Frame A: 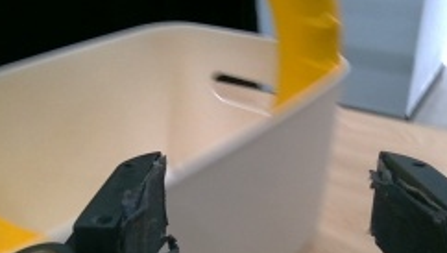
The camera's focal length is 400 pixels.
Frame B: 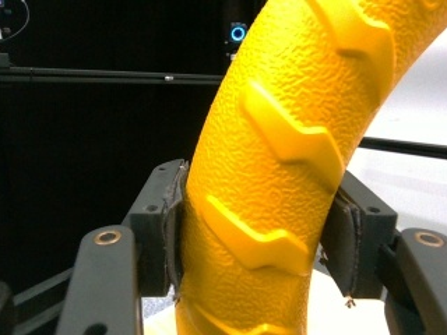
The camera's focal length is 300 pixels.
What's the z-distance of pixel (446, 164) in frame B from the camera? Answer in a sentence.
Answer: Measured from the camera, pixel (446, 164) in frame B is 57.8 inches away.
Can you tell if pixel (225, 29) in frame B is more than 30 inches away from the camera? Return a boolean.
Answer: True
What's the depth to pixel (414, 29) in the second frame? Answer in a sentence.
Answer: From where the picture was taken, pixel (414, 29) in the second frame is about 2.4 inches away.
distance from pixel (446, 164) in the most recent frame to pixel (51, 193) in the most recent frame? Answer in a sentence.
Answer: Going straight from pixel (446, 164) in the most recent frame to pixel (51, 193) in the most recent frame covers 68.1 inches.
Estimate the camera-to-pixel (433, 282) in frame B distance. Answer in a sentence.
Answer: The estimated depth of pixel (433, 282) in frame B from the camera is 2.2 inches.
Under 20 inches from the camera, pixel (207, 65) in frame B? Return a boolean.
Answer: False
